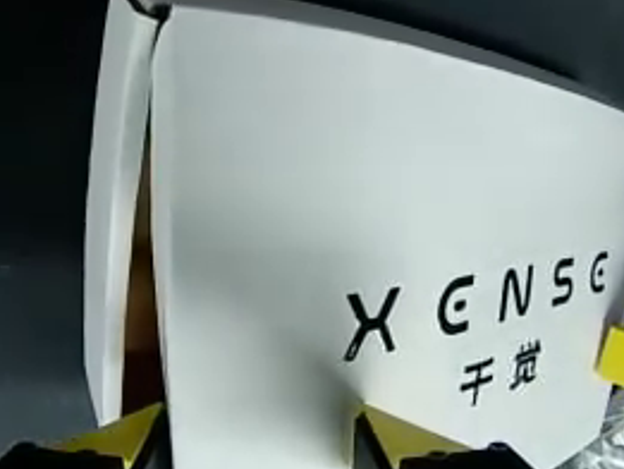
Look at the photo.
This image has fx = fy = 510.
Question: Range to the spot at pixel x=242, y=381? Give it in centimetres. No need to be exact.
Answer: 11 cm

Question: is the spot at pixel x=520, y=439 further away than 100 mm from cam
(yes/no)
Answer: Yes

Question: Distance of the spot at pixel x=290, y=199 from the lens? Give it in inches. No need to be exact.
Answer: 4 in

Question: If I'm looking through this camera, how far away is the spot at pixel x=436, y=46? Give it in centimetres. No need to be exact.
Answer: 13 cm

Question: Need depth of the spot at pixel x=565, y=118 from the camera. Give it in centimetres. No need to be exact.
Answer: 15 cm

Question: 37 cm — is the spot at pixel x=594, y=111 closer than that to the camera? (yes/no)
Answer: Yes

